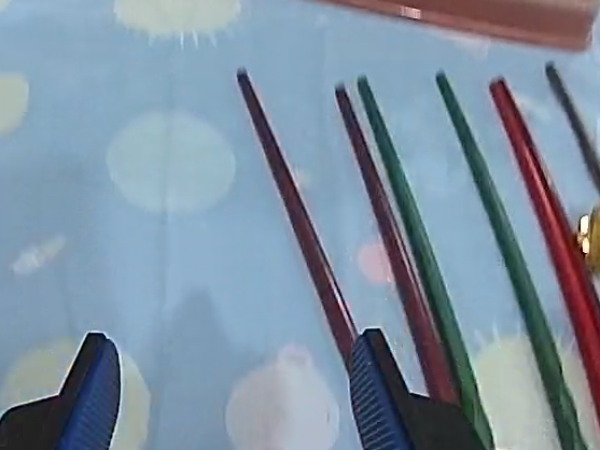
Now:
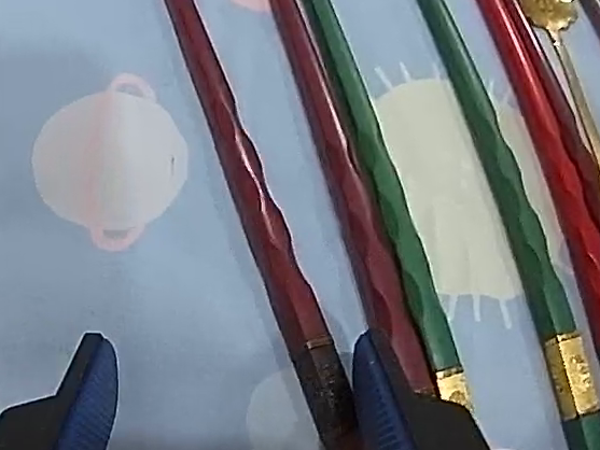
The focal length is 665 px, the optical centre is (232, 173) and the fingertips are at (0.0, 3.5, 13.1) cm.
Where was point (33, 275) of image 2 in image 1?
out of view
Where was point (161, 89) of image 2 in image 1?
[316, 357]
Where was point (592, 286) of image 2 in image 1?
out of view
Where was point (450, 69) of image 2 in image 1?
[529, 324]
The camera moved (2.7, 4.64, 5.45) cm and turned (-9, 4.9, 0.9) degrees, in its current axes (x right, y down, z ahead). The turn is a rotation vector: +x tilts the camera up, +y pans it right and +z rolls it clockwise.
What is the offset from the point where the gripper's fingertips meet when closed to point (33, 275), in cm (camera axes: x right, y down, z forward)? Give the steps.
Match in image 1: out of view, so can't triangulate
Depth by eye: about 13.3 cm
Right of the camera = (x - centre x) * depth / focal length = (33 - 232) * 13.3 / 665 = -4.0 cm
Down from the camera = (y - centre y) * depth / focal length = (275 - 173) * 13.3 / 665 = 2.0 cm
Offset = (right, down, depth) - fingertips = (-4.0, 2.0, 13.3) - (0.0, 3.5, 13.1) = (-4.0, -1.5, 0.2) cm
Between the fingers? maybe
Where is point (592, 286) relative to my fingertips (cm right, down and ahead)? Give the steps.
Match in image 1: out of view, so can't triangulate
Depth by eye: about 14.3 cm
Right of the camera: about 8.8 cm
Down from the camera: about 2.8 cm
Offset = (right, down, depth) - fingertips = (8.8, 2.8, 14.3) - (0.0, 3.5, 13.1) = (8.8, -0.7, 1.2) cm
Between the fingers? no
